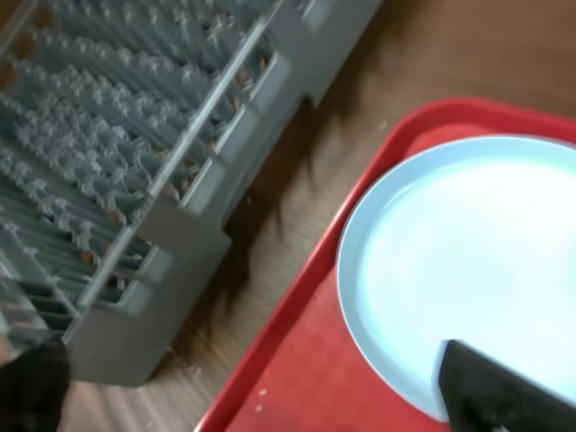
Q1. If I'm looking through this camera, how far away is the surface at x=397, y=287? Round it.
A1. Approximately 29 cm.

Q2. If I'm looking through this camera, how far away is the surface at x=413, y=223? Round it.
A2. Approximately 30 cm.

Q3. If I'm looking through this camera, how far away is the surface at x=210, y=313? Round it.
A3. Approximately 34 cm.

